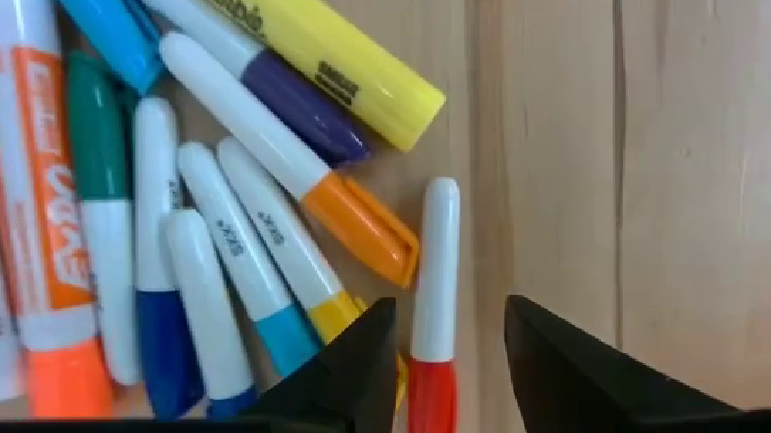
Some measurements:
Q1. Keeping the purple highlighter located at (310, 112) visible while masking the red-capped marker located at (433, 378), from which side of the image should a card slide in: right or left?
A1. right

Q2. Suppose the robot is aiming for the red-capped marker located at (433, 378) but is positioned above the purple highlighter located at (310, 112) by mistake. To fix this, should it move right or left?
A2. right

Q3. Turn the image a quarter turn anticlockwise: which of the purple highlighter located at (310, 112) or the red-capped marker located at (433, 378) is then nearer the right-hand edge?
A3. the red-capped marker

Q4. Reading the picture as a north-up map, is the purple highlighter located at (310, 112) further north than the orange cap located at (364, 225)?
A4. yes

